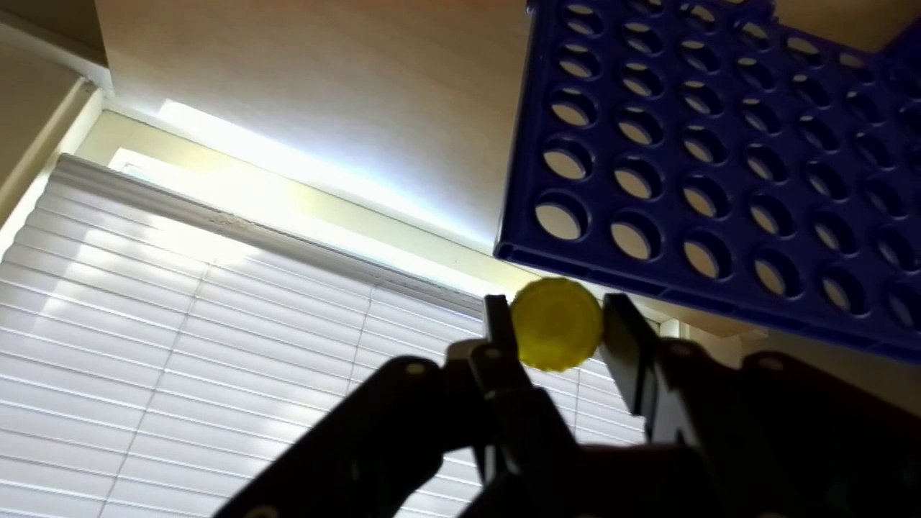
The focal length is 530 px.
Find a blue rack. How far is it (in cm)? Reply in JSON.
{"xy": [714, 188], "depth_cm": 25.5}
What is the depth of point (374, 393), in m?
0.109
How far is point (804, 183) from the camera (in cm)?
26.6
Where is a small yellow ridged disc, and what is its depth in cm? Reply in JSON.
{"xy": [555, 308], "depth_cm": 15.7}
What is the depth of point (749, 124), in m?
0.275
